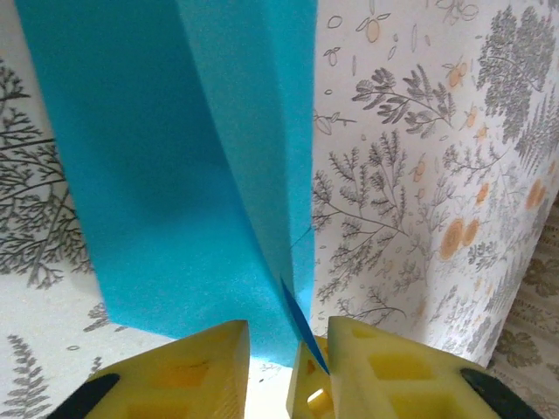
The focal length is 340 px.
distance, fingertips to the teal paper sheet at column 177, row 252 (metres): 0.050
